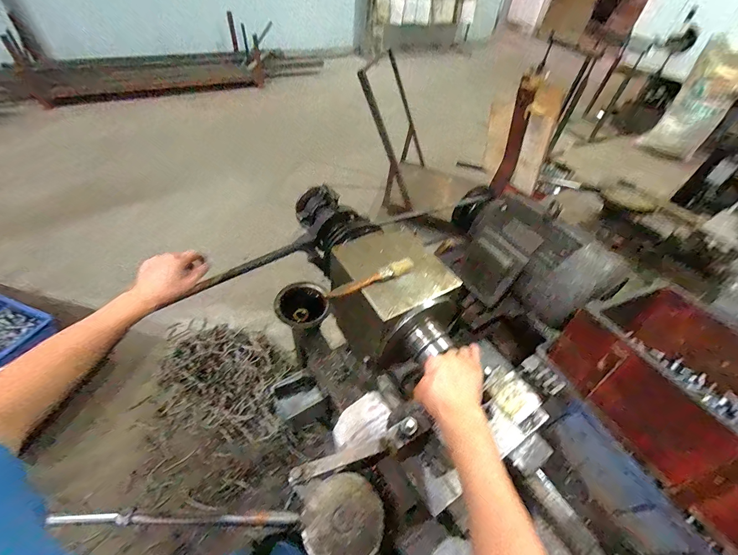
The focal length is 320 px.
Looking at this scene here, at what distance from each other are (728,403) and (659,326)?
15.9 centimetres

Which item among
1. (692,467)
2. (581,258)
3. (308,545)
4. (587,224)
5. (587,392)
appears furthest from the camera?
(587,224)

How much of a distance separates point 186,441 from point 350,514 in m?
1.12

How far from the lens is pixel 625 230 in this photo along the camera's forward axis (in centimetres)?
109.7

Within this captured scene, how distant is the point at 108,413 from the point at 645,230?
81.65 inches

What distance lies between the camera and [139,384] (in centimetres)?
136.4

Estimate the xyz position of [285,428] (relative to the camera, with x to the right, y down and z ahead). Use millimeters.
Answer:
(-325, 593, 1260)

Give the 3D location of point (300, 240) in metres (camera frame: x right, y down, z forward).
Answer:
(-0.141, -0.075, 0.660)

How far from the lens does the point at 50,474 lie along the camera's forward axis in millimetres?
1094

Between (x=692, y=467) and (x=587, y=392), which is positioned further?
(x=587, y=392)

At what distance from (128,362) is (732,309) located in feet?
6.62

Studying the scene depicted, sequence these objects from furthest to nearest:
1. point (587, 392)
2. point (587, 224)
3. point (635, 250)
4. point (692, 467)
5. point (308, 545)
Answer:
point (587, 224) → point (635, 250) → point (587, 392) → point (692, 467) → point (308, 545)

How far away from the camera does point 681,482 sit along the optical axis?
46.3cm

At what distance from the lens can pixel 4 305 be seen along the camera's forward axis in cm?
118.1

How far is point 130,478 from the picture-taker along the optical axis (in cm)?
113.2

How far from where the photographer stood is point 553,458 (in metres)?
0.63

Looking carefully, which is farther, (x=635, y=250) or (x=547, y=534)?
(x=635, y=250)

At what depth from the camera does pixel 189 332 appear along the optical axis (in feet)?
5.16

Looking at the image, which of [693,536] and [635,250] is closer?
[693,536]

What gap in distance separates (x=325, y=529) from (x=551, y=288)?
0.56 metres

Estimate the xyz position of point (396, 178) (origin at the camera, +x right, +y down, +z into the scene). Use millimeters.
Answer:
(176, -631, 2045)

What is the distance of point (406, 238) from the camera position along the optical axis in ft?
1.93

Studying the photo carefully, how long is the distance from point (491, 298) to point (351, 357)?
0.33m
